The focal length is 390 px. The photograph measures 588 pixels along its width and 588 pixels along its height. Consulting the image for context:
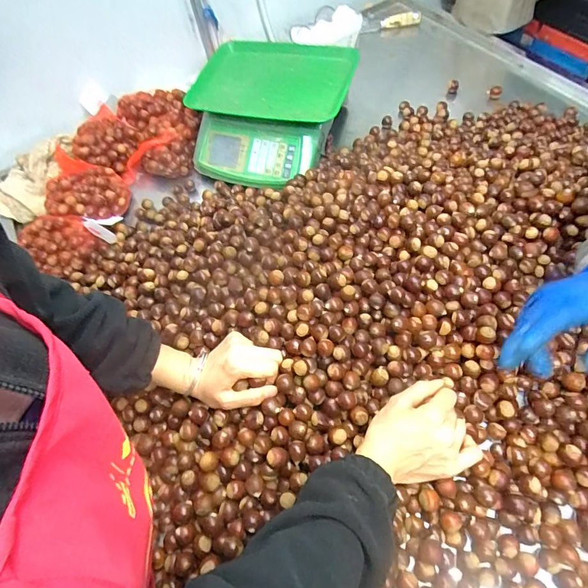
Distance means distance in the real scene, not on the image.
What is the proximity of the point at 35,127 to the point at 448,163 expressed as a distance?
2.631 ft

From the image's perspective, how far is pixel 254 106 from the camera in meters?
0.680

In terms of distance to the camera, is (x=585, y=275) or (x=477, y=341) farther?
(x=477, y=341)

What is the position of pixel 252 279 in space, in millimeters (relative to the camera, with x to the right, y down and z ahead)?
(-59, -21, 557)

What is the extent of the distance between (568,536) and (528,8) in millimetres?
1267

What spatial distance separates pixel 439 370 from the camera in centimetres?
50.8

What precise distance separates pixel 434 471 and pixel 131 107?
0.817m

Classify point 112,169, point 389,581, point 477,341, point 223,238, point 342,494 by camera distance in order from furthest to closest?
point 112,169, point 223,238, point 477,341, point 389,581, point 342,494

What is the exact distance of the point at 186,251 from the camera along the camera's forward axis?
0.609m

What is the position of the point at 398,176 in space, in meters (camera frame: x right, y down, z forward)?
(0.164, -0.185, 0.611)

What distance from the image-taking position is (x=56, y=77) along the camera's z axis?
741mm

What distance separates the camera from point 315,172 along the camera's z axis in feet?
2.178

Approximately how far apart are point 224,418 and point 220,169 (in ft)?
1.499

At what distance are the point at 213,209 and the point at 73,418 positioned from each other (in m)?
0.511

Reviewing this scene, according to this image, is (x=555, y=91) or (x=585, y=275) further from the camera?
(x=555, y=91)

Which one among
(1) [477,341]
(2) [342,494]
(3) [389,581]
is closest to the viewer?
(2) [342,494]

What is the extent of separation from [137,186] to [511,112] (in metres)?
0.741

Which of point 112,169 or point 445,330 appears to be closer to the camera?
point 445,330

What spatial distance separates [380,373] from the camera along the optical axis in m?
0.482

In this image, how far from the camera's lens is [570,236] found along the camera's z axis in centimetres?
55.8

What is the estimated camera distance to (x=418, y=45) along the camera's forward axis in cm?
87.2

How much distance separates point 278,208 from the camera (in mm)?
618

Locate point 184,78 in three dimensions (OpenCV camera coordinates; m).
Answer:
(-0.235, -0.462, 0.835)
